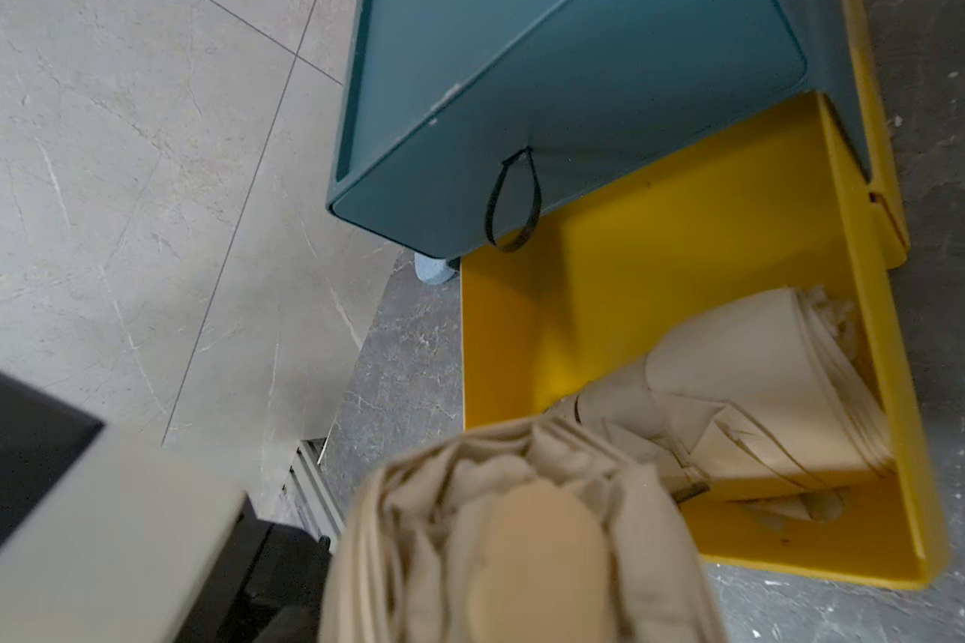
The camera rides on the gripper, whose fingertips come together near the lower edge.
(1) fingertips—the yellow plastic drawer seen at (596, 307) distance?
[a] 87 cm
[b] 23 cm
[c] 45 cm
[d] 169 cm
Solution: b
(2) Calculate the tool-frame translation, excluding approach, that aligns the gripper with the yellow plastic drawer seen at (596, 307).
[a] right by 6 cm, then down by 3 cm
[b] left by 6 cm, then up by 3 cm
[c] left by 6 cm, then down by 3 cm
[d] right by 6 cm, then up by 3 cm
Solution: a
